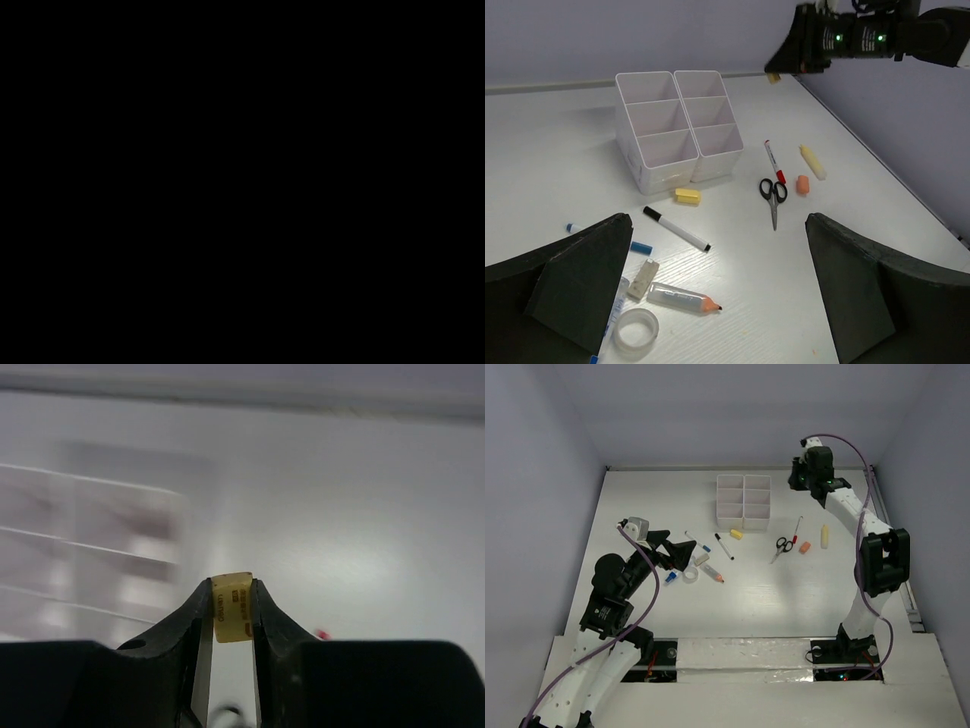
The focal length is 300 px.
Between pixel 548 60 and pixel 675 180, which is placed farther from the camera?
pixel 548 60

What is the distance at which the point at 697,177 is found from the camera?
0.534 meters

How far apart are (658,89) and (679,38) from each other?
251mm

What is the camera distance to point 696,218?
495 mm

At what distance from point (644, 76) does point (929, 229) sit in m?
0.688

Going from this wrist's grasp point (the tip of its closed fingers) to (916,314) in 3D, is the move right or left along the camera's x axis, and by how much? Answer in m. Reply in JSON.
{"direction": "right", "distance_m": 0.046}

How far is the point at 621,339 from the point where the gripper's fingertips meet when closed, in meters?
0.290

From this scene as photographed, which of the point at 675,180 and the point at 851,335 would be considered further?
the point at 675,180

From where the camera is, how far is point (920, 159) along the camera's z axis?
0.758 m

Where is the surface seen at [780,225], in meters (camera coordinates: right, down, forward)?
(0.094, 0.072, 0.544)

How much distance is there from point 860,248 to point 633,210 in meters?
0.421

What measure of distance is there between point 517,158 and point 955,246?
0.892 meters

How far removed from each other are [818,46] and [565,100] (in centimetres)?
47.2

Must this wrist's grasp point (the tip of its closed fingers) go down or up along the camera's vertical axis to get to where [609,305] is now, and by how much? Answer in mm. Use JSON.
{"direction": "down", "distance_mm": 34}

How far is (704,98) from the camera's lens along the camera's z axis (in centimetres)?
52.2

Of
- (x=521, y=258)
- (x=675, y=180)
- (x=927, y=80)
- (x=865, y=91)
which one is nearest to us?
(x=521, y=258)

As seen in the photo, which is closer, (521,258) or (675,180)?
(521,258)

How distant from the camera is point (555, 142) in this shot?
0.502 metres

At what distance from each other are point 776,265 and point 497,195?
1.402 feet

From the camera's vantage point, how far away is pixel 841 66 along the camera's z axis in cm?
87.7

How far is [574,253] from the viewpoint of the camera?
0.097 m

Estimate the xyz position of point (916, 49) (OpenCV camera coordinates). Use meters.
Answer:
(0.225, -0.165, 0.354)

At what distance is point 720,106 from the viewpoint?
55.8cm

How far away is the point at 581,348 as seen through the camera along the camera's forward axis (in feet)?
0.332

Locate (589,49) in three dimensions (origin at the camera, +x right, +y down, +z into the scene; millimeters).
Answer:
(-287, -279, 598)

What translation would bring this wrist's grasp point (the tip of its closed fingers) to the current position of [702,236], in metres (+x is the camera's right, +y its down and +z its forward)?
(-0.039, 0.064, 0.329)

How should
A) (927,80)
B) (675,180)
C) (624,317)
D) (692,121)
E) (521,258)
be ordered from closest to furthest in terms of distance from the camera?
(521,258) → (624,317) → (675,180) → (692,121) → (927,80)
